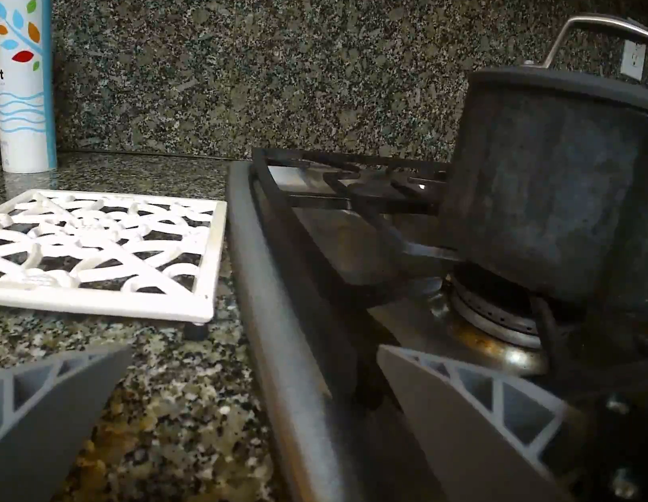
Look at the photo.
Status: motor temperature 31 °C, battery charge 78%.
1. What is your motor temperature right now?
My motor temperature is 31 °C.
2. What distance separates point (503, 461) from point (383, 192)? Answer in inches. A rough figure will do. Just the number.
12
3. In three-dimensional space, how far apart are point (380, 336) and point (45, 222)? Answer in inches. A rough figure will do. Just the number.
9
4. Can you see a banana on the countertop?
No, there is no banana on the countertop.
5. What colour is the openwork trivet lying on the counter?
The trivet is white.
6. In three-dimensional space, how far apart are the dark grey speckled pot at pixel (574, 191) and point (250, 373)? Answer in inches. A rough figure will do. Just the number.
6
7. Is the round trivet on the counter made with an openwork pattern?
The trivet does have an openwork pattern, but it is square-cornered rather than round.
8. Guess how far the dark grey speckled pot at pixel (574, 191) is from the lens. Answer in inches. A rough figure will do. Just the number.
7
